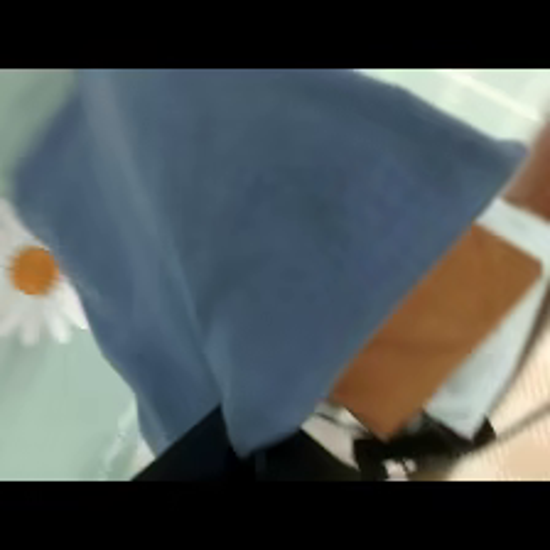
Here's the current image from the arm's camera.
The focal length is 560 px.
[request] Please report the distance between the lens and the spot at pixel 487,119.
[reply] around 17.2 inches
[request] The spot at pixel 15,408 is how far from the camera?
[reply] around 19.1 inches
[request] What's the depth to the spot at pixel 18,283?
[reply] around 18.1 inches
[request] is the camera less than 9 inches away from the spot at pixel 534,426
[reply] no
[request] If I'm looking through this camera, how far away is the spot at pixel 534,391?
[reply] around 19.1 inches
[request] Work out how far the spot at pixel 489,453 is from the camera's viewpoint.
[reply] around 19.5 inches
